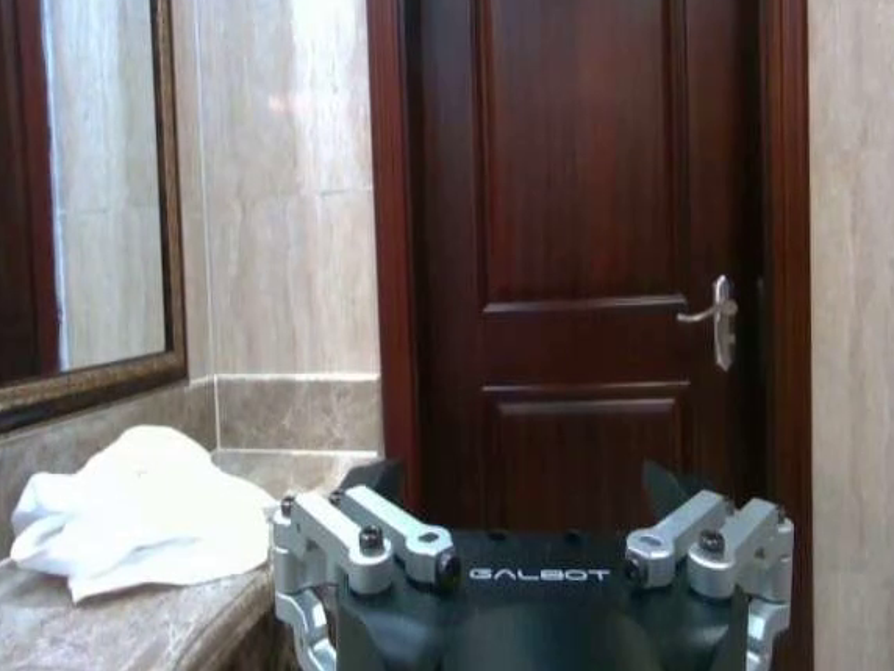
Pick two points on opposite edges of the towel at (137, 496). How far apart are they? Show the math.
Real span ≈ 20.2 cm
Opposite edges: (128, 429), (149, 584)
Apparent span = √((149 - 128)² + (584 - 429)²) = 156 px
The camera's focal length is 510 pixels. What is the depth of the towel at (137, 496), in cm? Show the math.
Distance from the camera = focal length · real span / apparent span = 510 · 20.2 / 156 = 66.0 cm
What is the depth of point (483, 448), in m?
1.154
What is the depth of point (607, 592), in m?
0.129
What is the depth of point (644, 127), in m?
1.088
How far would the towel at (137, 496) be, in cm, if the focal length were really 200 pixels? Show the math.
Distance from the camera = focal length · real span / apparent span = 200 · 20.2 / 156 = 25.9 cm
